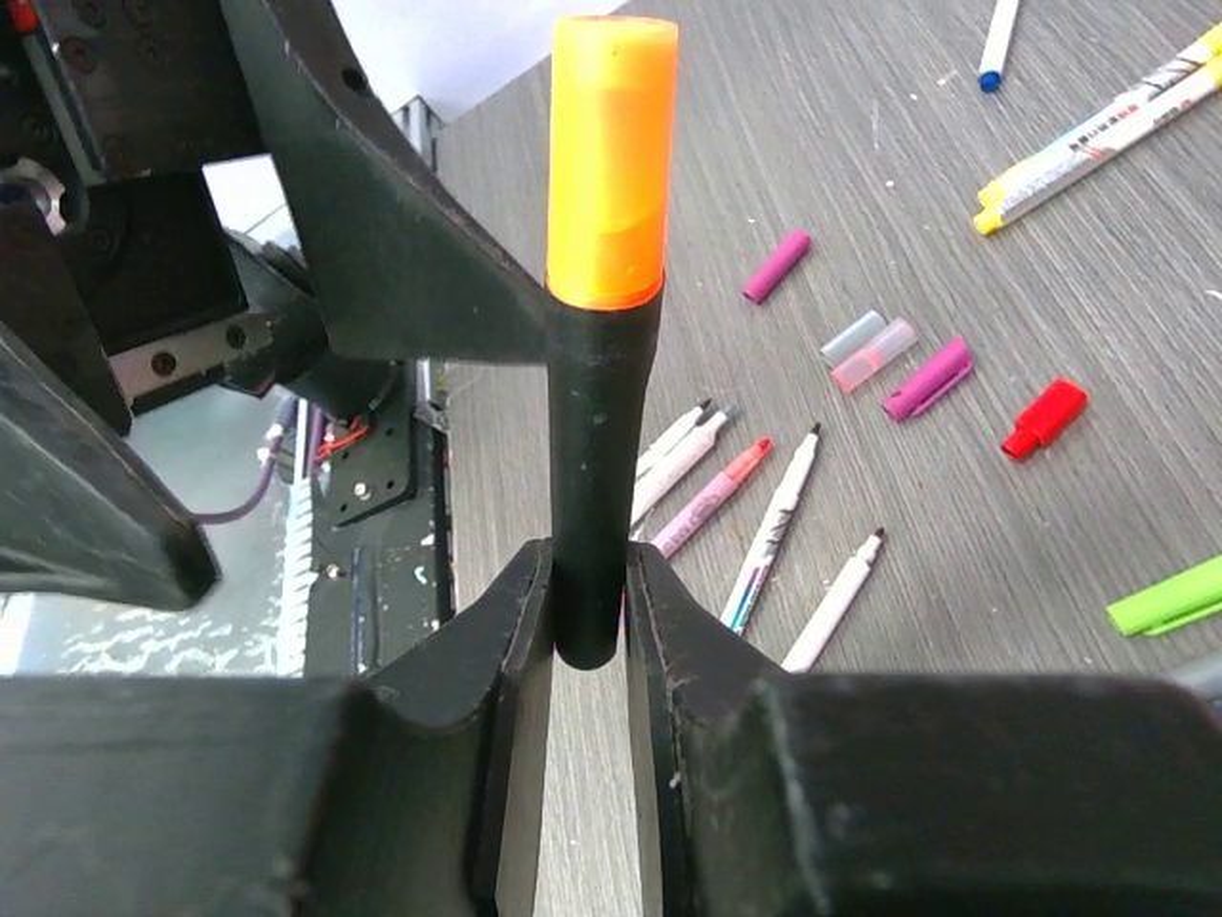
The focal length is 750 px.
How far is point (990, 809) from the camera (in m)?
0.03
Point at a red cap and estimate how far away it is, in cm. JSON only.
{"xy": [1062, 400], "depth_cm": 28.1}
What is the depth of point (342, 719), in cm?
3.5
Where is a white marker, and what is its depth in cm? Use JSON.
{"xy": [990, 71], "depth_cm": 35.9}
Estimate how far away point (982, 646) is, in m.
0.27
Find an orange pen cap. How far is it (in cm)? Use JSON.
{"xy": [613, 62], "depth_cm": 8.2}
